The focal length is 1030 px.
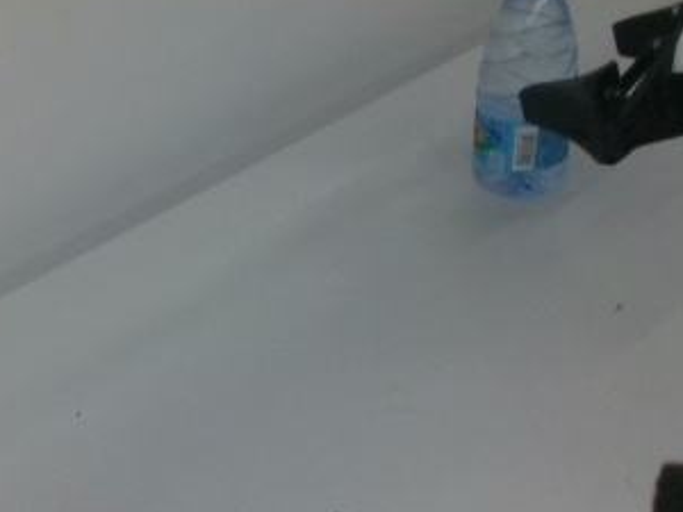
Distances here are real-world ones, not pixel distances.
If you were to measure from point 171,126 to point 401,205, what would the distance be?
189 millimetres

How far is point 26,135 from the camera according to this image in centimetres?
69.9

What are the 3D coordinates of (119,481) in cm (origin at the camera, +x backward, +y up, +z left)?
(-54.5, -12.3, 12.0)

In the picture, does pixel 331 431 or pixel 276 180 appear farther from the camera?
pixel 276 180

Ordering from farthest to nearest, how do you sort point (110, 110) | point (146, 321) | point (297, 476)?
point (110, 110), point (146, 321), point (297, 476)

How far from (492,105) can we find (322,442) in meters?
0.29

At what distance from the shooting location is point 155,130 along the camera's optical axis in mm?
778

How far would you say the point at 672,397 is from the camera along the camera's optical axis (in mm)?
585

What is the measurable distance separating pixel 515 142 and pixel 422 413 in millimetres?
241

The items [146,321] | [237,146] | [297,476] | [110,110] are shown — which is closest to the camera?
[297,476]

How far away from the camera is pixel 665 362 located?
23.85 inches

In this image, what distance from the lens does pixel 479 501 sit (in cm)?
52.8

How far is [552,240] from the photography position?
27.64 inches

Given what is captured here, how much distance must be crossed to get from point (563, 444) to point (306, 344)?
0.16m

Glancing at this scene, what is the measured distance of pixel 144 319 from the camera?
65.8 centimetres

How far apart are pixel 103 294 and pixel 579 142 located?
315 mm

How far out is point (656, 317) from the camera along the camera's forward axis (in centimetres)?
63.9

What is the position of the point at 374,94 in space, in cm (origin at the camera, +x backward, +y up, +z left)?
(-94.1, 14.4, -2.8)

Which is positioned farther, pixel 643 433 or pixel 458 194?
pixel 458 194

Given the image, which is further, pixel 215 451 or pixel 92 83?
pixel 92 83

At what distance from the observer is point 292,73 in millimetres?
856

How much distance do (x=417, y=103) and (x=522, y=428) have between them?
37.1 centimetres

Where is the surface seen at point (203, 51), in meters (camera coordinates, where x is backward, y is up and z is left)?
(-0.780, 0.154, 0.104)
